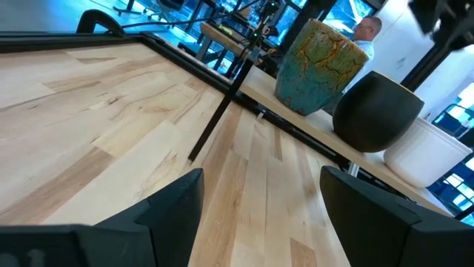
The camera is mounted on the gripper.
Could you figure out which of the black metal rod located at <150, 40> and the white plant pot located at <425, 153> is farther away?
The black metal rod

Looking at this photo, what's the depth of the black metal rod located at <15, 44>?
About 0.356 metres

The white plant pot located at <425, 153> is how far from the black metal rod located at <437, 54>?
About 0.467 metres

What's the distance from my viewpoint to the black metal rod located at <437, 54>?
About 0.662 metres

